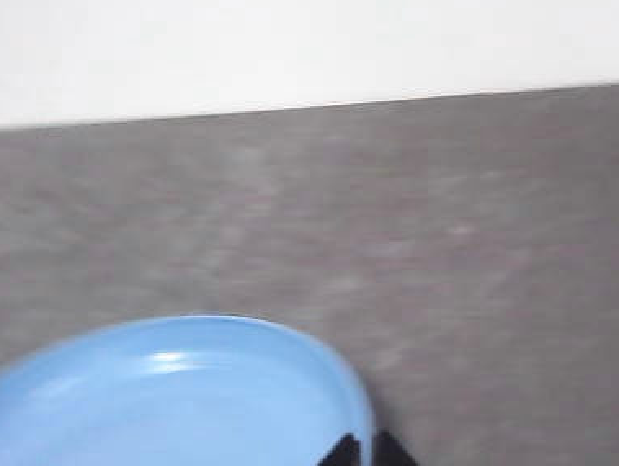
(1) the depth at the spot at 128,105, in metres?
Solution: 0.793
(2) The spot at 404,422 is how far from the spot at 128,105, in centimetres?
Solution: 57.0
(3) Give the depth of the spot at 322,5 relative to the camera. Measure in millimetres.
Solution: 696
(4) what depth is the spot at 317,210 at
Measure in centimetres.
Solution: 53.3
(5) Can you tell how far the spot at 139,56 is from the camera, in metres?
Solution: 0.763
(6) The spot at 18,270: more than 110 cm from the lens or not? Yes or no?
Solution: No
